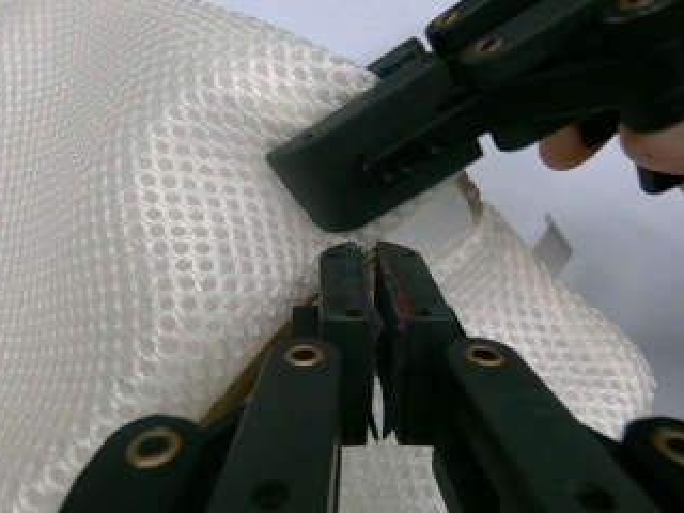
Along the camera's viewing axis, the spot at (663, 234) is 23 centimetres out.
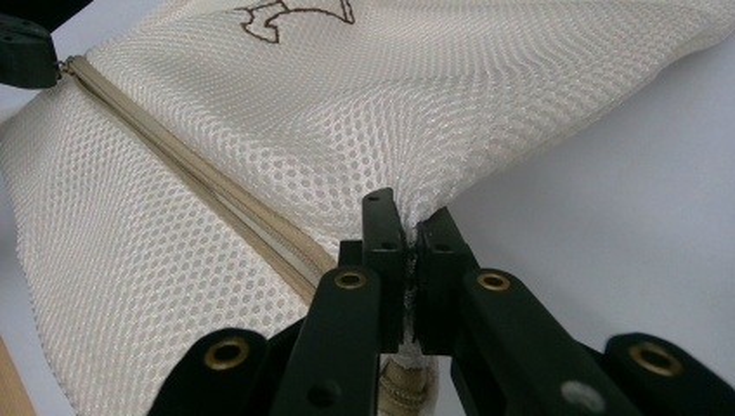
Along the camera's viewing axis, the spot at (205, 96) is 17 centimetres out.
